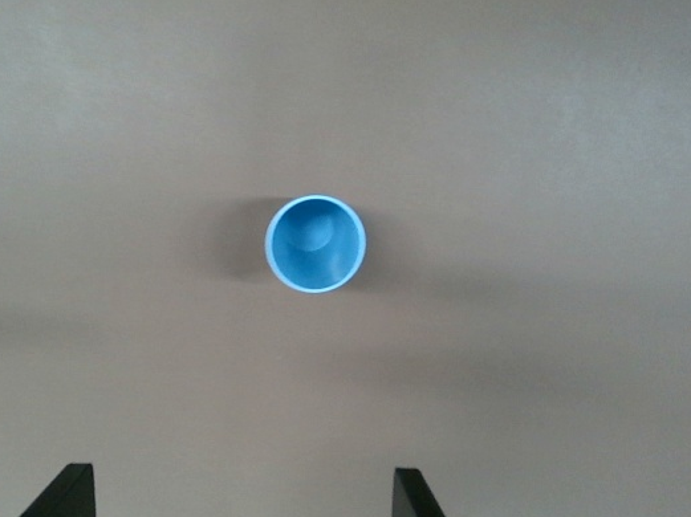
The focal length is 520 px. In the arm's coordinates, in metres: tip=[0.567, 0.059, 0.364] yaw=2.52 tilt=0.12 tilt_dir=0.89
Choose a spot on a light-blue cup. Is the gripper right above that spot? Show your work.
Light-blue cup: pixel (314, 243)
Going straight down, the gripper lands at: (269, 267)
Error right in the image ≈ 0.046 m
Error up in the image ≈ 0.024 m
Image right, in the arm's axes = (cos(yaw), sin(yaw)) = (cos(2.52), sin(2.52)) = (-0.813, 0.582)
Image up, in the arm's axes = (-sin(yaw), cos(yaw)) = (-0.582, -0.813)
Move = error right × image right + error up × image up = 0.046 × (-0.813, 0.582) + 0.024 × (-0.582, -0.813) = (-0.051, 0.007) m
Goal = tip + move = (0.567, 0.059) + (-0.051, 0.007) = (0.516, 0.066) m
Length of the move = √((-0.051)² + 0.007²) = 0.051 m
Lined up (within 0.02 m)? 0.051 ≥ 0.02, so no
